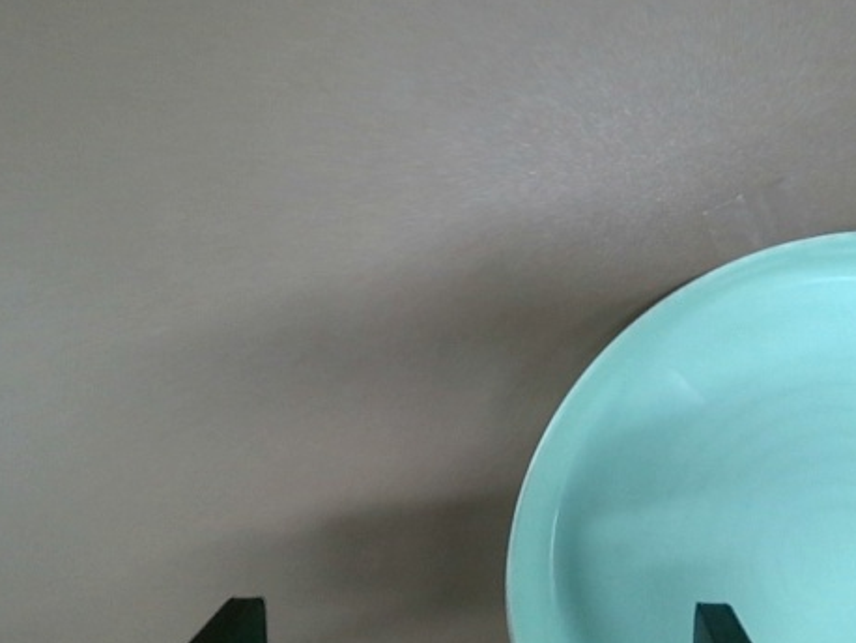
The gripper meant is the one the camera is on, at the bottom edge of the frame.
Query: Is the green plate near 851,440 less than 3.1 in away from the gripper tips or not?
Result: No.
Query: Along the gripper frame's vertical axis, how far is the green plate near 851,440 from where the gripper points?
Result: Up by 1.3 in.
